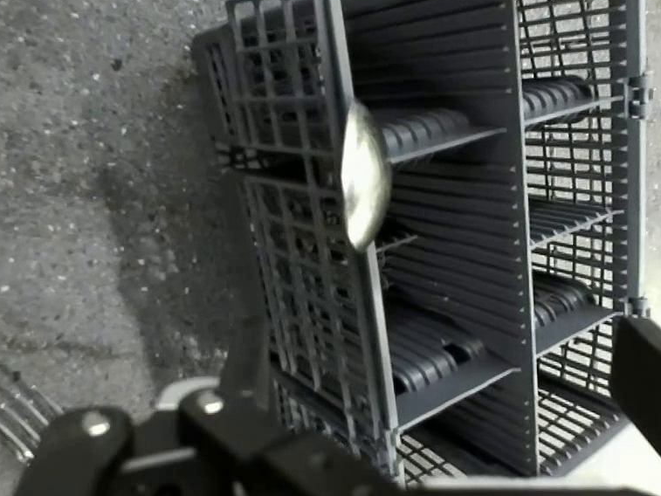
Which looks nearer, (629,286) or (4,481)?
(4,481)

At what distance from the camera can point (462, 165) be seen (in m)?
0.26

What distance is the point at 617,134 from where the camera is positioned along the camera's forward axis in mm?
279

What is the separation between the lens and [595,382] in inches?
12.88

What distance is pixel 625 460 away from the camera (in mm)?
556

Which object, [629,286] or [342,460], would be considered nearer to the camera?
[342,460]

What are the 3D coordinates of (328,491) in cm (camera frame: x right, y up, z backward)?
(0.0, -3.3, -8.5)

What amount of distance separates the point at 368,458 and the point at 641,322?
12.8cm

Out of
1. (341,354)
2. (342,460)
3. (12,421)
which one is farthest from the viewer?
(12,421)

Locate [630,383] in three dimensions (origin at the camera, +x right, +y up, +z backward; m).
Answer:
(0.070, -0.032, -0.151)

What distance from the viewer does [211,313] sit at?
12.39 inches

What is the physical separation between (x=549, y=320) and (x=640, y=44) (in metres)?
0.12

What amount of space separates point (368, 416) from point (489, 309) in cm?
7.6

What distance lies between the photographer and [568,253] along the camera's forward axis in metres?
0.31

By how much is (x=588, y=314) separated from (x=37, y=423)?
257 mm

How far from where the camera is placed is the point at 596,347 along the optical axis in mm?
324

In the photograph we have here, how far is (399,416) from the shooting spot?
24.8cm
